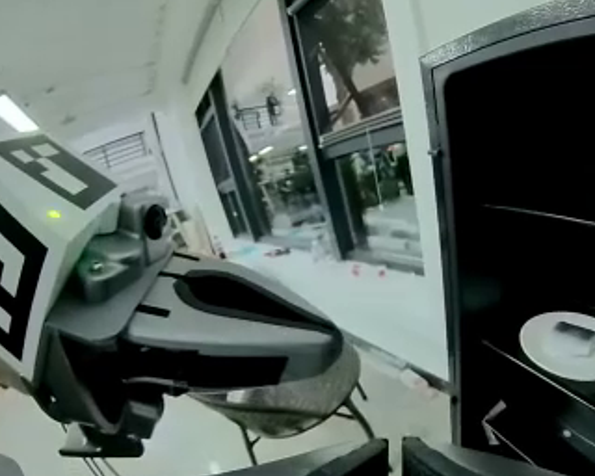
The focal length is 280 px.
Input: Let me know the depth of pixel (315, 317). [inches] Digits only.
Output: 6.1
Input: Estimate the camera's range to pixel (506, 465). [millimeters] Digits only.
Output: 47
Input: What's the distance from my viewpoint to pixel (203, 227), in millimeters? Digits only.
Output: 4177
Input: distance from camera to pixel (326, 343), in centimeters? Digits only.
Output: 13.6
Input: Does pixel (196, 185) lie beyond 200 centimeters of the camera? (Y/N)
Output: Y.
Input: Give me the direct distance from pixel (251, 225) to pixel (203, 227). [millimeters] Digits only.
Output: 1236
